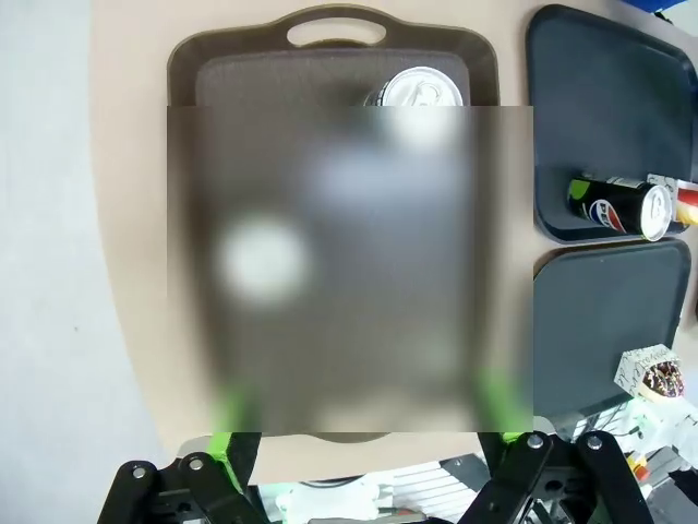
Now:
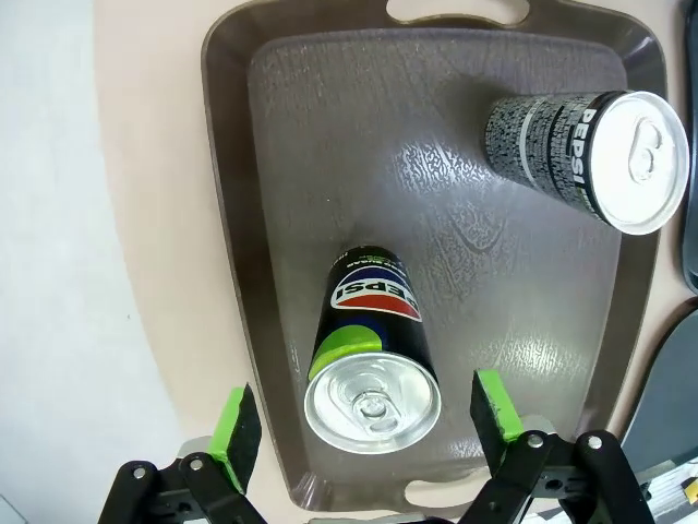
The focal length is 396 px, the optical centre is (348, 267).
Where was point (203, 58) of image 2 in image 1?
[168, 70]
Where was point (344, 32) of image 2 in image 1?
[259, 53]
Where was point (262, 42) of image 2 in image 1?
[206, 60]
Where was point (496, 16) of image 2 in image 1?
[362, 39]
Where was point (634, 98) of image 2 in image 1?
[413, 72]
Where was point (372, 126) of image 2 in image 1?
[276, 115]
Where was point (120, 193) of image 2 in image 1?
[100, 164]
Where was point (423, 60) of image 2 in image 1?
[311, 71]
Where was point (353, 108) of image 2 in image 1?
[264, 104]
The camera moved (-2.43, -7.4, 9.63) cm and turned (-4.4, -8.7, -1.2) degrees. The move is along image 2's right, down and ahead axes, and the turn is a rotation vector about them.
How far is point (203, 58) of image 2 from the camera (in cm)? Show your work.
Same point in image 1: (168, 70)
Lens distortion: too large to triangulate
Depth ≈ 18.2 cm
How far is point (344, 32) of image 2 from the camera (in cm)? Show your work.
Same point in image 1: (259, 53)
Lens distortion: too large to triangulate
Depth ≈ 19.7 cm
